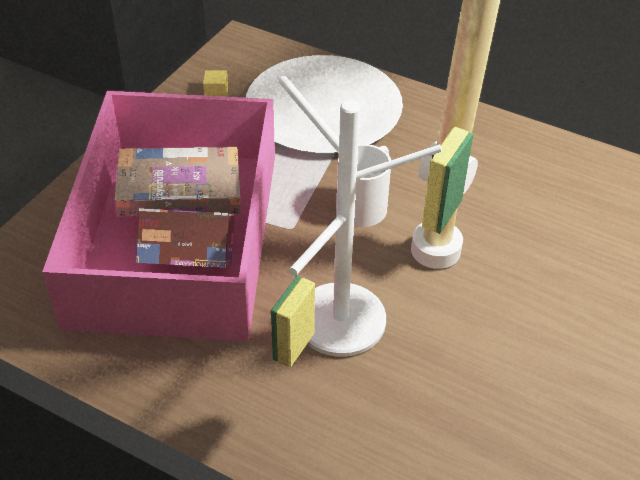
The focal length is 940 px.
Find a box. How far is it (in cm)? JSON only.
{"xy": [185, 238], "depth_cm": 131.0}
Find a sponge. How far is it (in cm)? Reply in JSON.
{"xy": [447, 180], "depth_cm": 110.6}
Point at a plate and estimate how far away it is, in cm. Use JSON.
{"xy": [326, 96], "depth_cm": 165.5}
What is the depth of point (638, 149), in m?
2.58
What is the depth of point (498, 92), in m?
2.75
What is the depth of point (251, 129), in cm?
149.5
